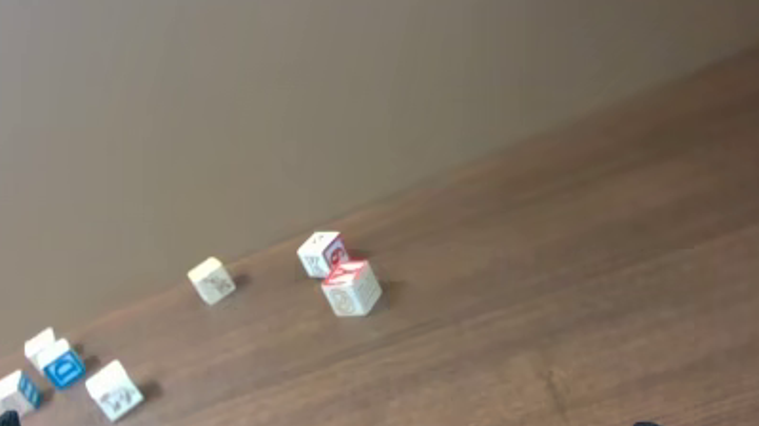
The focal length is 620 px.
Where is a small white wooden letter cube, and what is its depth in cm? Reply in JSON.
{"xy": [322, 251], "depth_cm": 52.3}
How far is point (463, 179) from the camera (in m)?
0.588
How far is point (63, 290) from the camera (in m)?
0.676
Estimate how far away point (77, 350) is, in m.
0.630
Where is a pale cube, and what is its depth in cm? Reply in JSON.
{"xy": [14, 396], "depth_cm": 55.1}
